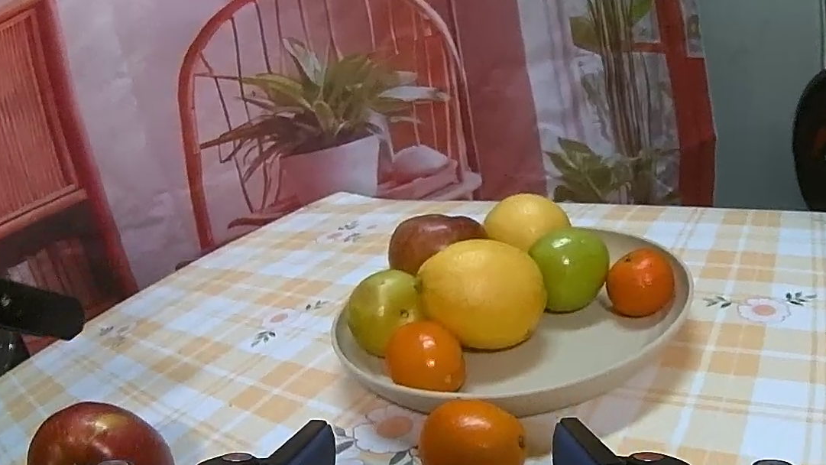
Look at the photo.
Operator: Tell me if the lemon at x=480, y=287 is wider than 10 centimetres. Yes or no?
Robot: No.
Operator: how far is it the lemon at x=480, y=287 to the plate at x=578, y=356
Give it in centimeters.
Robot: 6 centimetres.
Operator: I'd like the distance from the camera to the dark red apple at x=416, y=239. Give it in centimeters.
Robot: 33 centimetres.
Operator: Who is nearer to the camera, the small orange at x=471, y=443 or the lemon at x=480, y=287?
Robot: The small orange.
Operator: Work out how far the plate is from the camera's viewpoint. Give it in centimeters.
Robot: 28 centimetres.
